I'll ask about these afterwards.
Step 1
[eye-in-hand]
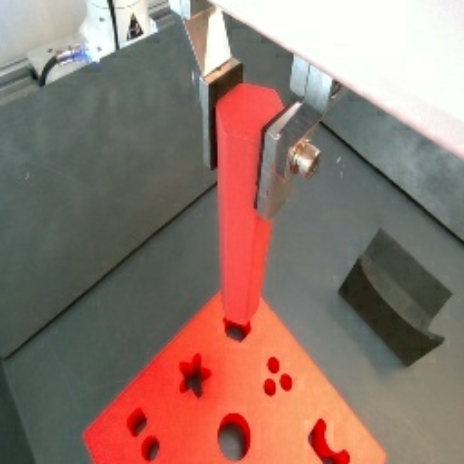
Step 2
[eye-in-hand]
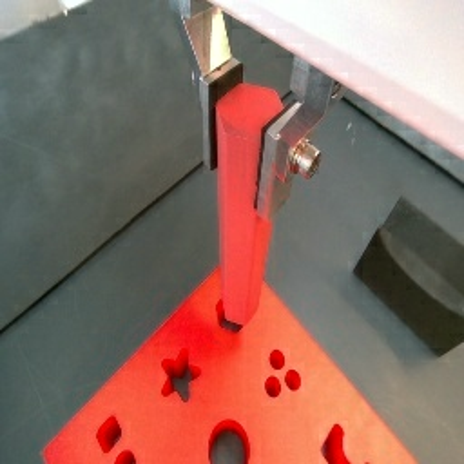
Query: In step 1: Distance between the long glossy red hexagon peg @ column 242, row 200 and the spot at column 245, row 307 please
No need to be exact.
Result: Around 86 mm.
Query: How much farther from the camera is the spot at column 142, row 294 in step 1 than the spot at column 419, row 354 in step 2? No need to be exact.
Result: 90 mm.
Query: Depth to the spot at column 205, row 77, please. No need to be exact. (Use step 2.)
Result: Around 129 mm.
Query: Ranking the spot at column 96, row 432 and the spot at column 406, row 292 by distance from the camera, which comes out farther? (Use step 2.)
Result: The spot at column 406, row 292.
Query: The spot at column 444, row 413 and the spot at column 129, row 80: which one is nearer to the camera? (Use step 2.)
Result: The spot at column 444, row 413.
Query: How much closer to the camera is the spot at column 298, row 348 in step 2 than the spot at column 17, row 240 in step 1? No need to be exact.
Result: 78 mm.
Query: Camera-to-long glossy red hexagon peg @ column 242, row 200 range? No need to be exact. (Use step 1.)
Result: Around 143 mm.
